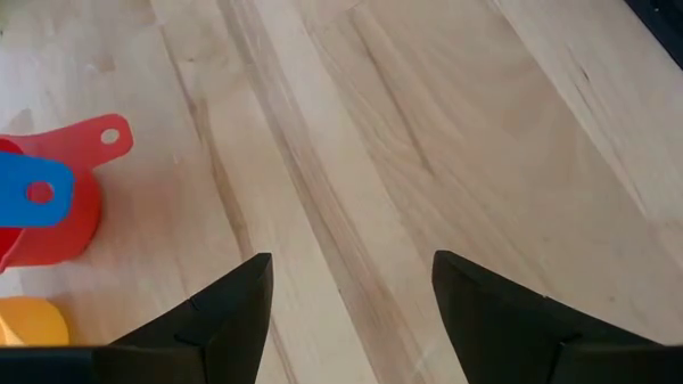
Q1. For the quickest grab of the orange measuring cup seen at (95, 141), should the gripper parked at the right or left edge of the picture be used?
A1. left

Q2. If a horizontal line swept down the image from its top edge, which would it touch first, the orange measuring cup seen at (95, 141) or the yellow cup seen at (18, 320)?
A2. the orange measuring cup

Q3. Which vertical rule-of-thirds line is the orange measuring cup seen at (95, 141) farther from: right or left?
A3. right

